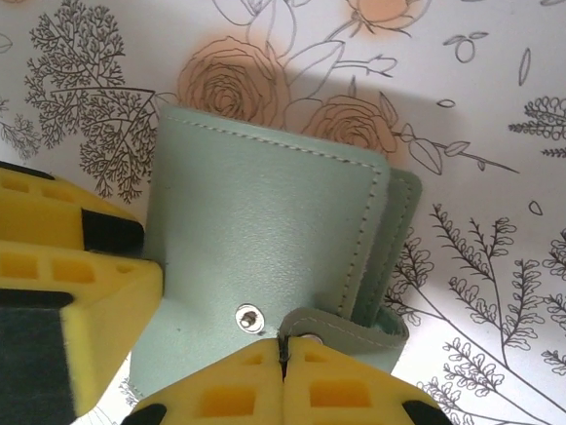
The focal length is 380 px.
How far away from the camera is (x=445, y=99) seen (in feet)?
0.334

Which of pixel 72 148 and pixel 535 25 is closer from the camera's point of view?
pixel 535 25

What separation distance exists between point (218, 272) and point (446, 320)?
0.069 m

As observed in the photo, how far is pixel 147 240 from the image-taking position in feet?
0.394

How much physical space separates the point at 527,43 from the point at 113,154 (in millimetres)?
136

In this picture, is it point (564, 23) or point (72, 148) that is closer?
point (564, 23)

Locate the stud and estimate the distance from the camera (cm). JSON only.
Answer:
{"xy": [247, 318], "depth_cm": 10.6}

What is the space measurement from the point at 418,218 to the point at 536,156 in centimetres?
3.3

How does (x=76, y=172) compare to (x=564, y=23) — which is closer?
(x=564, y=23)

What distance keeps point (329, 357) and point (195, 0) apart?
113 mm

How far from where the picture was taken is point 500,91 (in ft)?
0.318

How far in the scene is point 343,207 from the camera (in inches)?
3.54

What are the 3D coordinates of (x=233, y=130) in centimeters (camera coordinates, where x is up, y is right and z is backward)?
(2.1, -1.3, -9.8)

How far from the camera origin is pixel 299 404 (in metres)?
0.062

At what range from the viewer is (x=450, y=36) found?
99mm

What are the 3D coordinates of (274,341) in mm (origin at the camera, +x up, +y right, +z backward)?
(-30, -2, -87)

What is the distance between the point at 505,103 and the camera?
0.319ft

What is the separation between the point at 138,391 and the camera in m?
0.136
